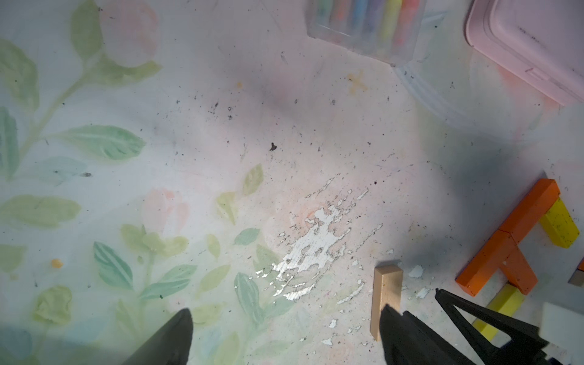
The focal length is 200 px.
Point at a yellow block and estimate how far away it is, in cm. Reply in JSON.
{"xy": [505, 303], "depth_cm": 29.9}
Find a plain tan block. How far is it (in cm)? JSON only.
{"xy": [388, 276], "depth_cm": 24.4}
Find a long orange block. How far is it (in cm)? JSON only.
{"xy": [499, 246], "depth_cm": 27.1}
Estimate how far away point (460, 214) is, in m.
0.261
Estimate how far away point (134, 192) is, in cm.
17.3
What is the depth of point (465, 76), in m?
0.223
